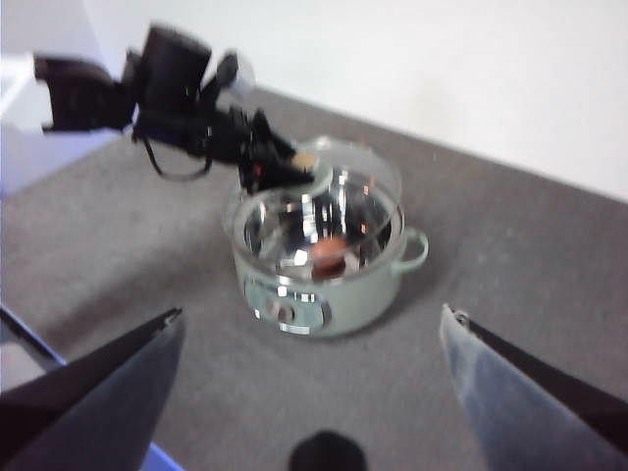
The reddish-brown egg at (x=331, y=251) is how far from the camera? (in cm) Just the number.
64.5

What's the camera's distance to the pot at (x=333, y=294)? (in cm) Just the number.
53.5

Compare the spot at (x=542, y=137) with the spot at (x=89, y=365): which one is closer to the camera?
spot at (x=89, y=365)

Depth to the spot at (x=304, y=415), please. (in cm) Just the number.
54.7

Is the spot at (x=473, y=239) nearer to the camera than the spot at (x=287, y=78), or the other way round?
spot at (x=473, y=239)

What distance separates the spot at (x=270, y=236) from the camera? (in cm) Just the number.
67.7

